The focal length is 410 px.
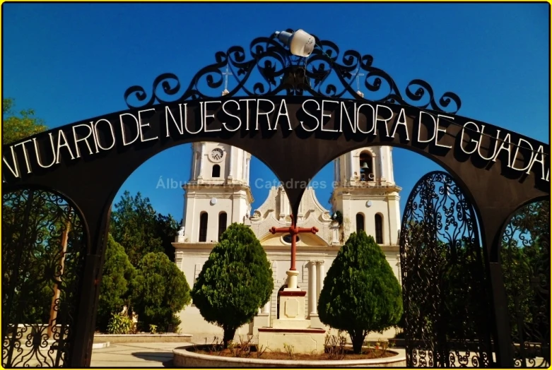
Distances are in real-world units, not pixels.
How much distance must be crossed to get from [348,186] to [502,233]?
23.8 m

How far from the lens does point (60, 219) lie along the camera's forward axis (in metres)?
4.44

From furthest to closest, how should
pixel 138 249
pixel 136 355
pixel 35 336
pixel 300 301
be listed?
pixel 138 249, pixel 136 355, pixel 300 301, pixel 35 336

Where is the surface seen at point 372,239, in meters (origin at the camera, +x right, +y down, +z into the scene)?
(3.35, 1.87, 14.18)

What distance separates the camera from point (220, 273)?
1330cm

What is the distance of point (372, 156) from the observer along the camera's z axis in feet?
92.8

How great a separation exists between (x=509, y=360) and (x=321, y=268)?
22315 millimetres

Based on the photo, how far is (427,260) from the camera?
508cm

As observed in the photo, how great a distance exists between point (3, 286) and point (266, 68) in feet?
11.8

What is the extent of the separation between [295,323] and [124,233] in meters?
26.3

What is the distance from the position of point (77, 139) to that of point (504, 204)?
459 centimetres

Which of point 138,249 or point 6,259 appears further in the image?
point 138,249

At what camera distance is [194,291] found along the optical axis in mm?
13555

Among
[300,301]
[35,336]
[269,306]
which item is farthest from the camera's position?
[269,306]

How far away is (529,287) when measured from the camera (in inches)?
167

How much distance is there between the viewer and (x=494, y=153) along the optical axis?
4.42 metres

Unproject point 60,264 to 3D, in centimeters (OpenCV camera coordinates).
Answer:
(-225, 83, 427)

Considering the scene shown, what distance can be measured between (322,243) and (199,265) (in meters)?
8.08

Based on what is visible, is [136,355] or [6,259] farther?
[136,355]

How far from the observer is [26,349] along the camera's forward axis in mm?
11789

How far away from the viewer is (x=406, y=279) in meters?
5.43

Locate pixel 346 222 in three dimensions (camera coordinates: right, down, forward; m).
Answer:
(4.72, 2.48, 27.38)

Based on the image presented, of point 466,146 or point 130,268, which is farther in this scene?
point 130,268
